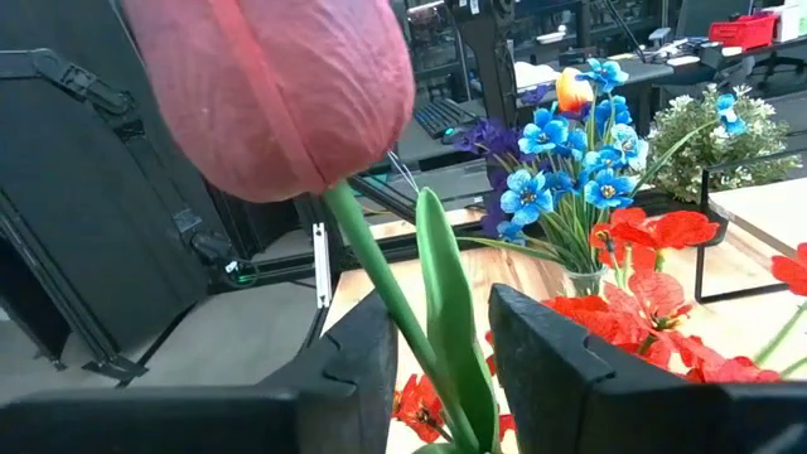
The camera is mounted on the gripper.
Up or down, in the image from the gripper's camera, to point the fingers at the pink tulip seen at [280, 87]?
up

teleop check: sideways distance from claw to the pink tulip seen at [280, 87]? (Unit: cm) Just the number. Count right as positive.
-3.4

